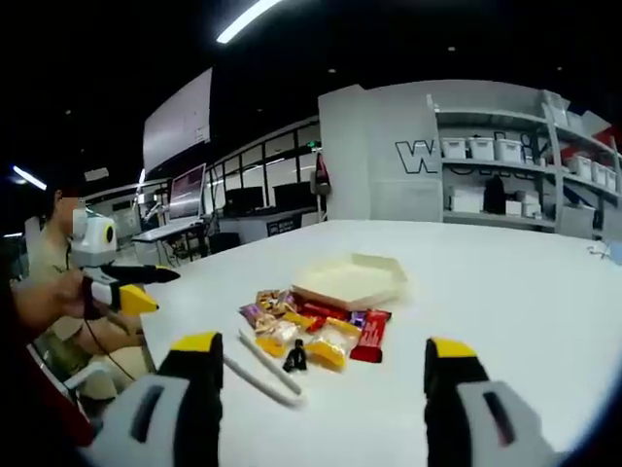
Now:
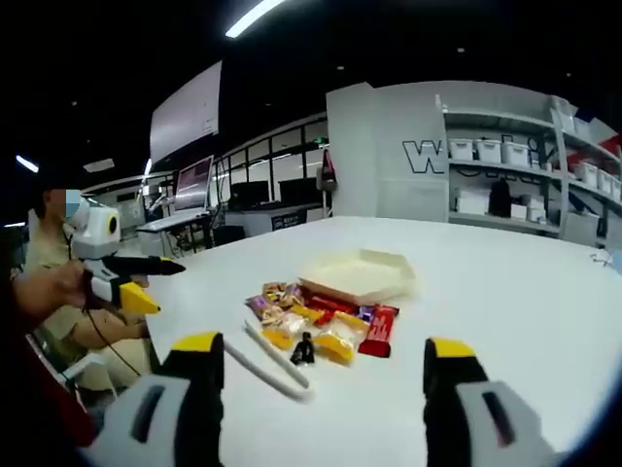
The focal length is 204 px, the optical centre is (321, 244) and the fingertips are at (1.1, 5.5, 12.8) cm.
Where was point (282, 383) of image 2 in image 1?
[275, 391]
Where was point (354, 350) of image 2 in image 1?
[345, 356]
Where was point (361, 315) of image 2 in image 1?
[352, 321]
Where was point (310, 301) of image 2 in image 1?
[303, 307]
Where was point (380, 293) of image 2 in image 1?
[372, 298]
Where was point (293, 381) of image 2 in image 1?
[286, 389]
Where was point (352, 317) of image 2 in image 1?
[344, 323]
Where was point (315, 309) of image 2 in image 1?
[307, 316]
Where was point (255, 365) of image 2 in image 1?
[248, 373]
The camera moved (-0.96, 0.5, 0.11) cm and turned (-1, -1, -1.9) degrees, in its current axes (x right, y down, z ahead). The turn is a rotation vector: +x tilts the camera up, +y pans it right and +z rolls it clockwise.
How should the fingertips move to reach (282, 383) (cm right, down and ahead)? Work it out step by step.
Same point in image 1: (275, 391)
Lens distortion: too large to triangulate
Depth by eye: about 15.9 cm
Right of the camera: about -3.8 cm
Down from the camera: about 13.3 cm
From the fingertips = (right, down, depth) - fingertips = (-3.8, 13.3, 15.9) - (1.1, 5.5, 12.8) = (-4.9, 7.8, 3.1) cm
Between the fingers? no
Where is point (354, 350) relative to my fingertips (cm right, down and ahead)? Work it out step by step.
Same point in image 1: (345, 356)
Lens distortion: too large to triangulate
Depth by eye: about 20.4 cm
Right of the camera: about 3.6 cm
Down from the camera: about 11.9 cm
From the fingertips = (right, down, depth) - fingertips = (3.6, 11.9, 20.4) - (1.1, 5.5, 12.8) = (2.5, 6.4, 7.6) cm
Between the fingers? no
